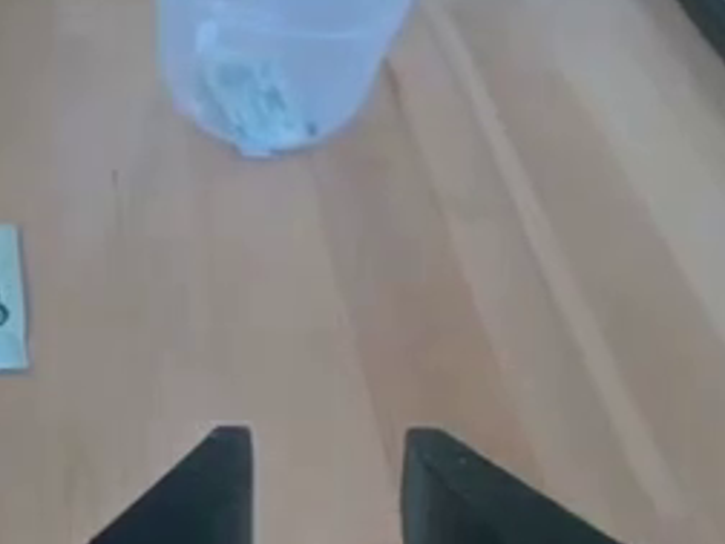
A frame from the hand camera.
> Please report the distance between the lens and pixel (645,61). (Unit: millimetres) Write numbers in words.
four hundred ninety-seven millimetres
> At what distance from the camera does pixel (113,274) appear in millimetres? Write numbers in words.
three hundred millimetres
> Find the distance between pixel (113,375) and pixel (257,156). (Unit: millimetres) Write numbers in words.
one hundred twenty-three millimetres
